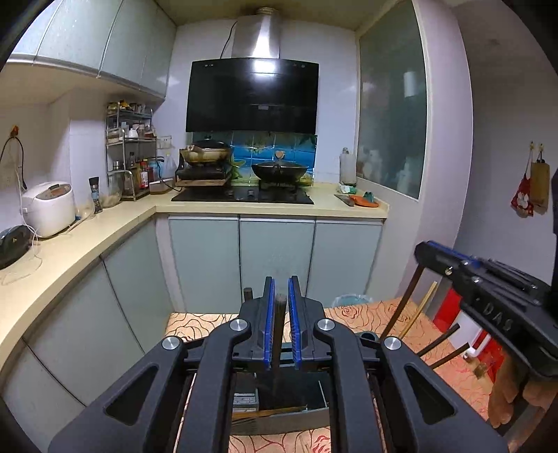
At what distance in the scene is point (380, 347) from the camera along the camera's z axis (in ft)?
0.213

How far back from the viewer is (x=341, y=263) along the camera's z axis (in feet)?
3.695

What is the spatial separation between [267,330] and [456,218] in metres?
1.100

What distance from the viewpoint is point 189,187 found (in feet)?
4.224

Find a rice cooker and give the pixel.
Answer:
(49,207)

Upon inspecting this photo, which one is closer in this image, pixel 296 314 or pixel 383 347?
pixel 383 347

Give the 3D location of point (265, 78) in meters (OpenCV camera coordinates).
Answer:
(-0.081, -0.967, 1.109)

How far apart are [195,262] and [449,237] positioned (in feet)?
4.263

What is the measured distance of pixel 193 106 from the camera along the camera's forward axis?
114.1cm

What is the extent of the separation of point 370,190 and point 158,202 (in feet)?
3.976

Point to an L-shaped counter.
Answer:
(70, 251)

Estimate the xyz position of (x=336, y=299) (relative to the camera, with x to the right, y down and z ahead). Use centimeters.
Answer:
(33.2, 39.4, 116.3)

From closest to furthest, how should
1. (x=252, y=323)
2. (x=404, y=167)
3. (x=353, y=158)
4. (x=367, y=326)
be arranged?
(x=252, y=323) < (x=367, y=326) < (x=404, y=167) < (x=353, y=158)

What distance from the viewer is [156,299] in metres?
0.946

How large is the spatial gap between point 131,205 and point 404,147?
140.0 centimetres

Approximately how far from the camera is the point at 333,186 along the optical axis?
1508 mm

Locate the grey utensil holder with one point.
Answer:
(279, 404)

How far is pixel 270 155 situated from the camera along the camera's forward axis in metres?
1.422

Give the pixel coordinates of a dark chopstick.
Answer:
(278, 335)

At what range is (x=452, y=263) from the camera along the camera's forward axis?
109 millimetres

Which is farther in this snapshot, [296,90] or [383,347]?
[296,90]
